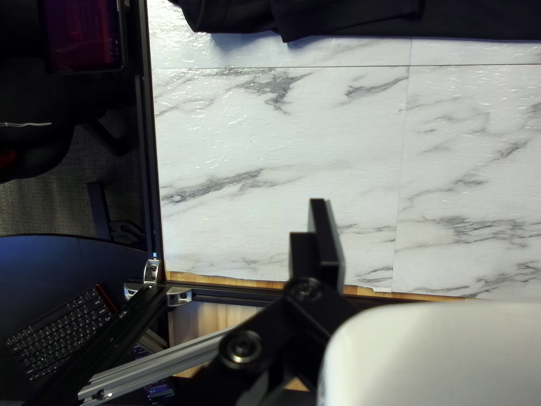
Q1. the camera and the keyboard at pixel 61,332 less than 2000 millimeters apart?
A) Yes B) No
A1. A

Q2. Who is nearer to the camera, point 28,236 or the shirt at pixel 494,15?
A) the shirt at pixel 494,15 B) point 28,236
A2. A

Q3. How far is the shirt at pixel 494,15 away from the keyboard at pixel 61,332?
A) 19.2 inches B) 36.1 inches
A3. B

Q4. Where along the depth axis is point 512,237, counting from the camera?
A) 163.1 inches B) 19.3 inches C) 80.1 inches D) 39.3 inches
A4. B

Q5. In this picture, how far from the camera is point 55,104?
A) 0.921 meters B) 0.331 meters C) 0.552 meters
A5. A

